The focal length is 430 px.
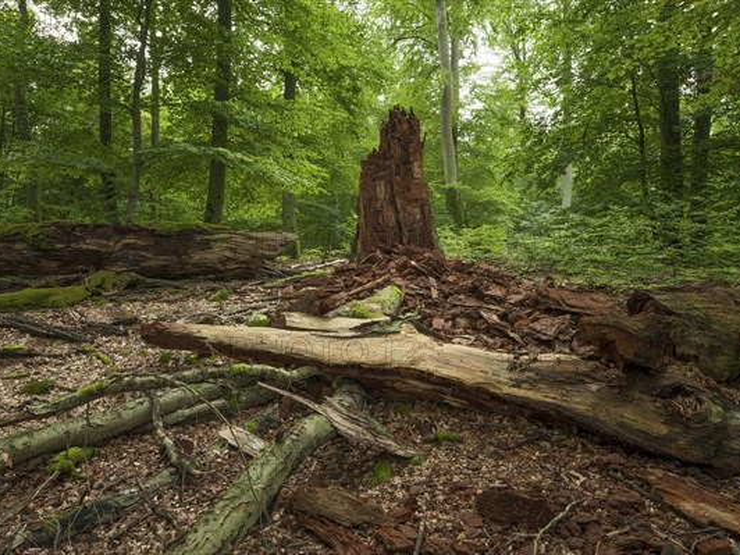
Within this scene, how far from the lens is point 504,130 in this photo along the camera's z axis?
1611cm

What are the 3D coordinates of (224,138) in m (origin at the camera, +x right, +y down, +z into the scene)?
(-3.04, -2.91, 8.94)

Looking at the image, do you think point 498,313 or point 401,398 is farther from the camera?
point 498,313

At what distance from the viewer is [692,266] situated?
664 cm

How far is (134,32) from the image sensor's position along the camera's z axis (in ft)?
25.4

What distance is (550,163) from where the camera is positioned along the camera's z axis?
974cm

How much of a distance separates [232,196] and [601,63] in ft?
29.9

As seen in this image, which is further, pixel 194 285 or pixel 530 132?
pixel 530 132

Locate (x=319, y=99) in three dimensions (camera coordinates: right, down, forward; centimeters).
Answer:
(-141, -492, 1185)

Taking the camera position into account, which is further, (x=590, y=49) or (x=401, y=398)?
(x=590, y=49)

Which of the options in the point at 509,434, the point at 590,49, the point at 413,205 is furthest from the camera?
the point at 590,49

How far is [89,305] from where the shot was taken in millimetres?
5779

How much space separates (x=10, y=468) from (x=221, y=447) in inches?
44.0

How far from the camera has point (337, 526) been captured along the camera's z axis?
2061 millimetres

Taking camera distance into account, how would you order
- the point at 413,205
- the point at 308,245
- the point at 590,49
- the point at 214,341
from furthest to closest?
the point at 308,245 > the point at 590,49 > the point at 413,205 > the point at 214,341

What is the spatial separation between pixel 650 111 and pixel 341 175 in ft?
26.3

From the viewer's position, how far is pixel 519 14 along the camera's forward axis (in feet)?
31.6

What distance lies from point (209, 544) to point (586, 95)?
10.9 metres

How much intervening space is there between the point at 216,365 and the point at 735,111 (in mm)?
10600

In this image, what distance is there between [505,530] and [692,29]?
7.28 meters

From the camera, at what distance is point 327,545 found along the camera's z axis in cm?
200

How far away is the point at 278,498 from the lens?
231 centimetres

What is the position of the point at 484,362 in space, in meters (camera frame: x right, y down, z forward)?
(0.75, 0.55, 2.80)
